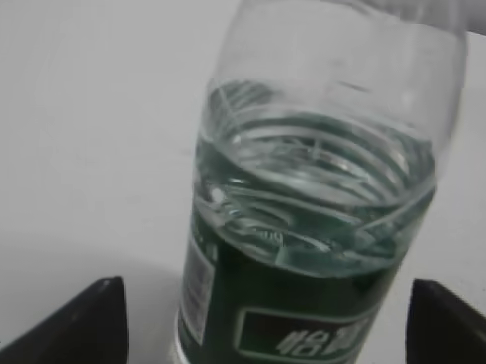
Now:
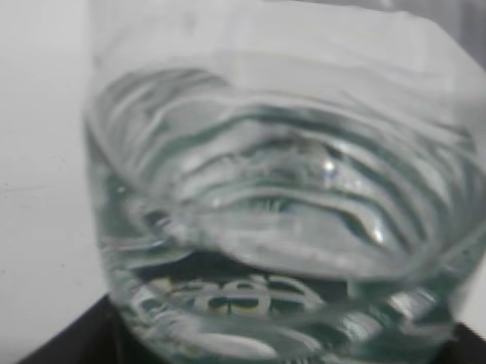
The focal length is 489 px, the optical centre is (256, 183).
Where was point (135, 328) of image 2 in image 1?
on the gripper
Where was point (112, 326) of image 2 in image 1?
on the gripper
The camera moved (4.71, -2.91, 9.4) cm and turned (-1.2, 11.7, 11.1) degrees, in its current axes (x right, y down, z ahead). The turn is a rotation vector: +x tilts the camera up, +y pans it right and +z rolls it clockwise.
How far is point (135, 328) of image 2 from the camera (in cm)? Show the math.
In image 1: it moves with the camera, so can't triangulate
Depth by eye: about 10.5 cm
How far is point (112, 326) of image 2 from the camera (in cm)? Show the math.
In image 1: it moves with the camera, so can't triangulate
Depth by eye: about 9.3 cm
